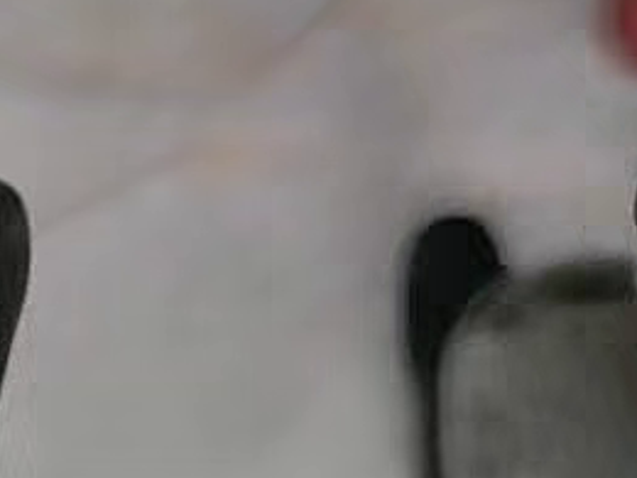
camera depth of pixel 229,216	26.2 inches.
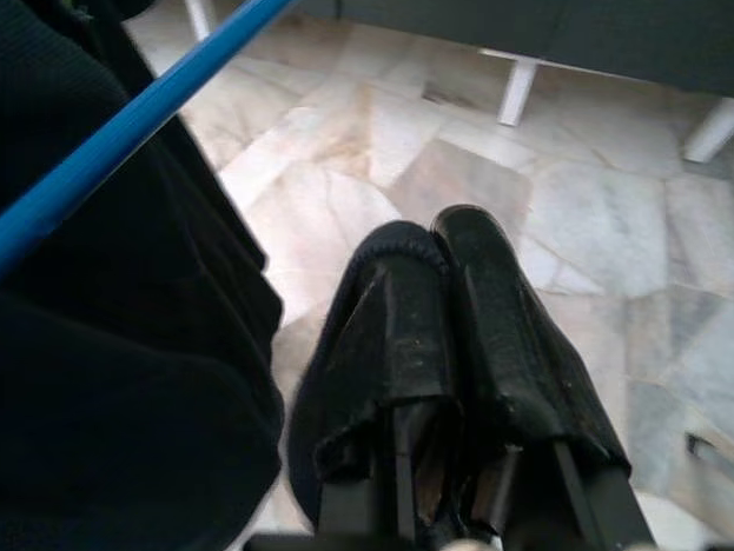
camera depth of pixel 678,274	34.9 inches.
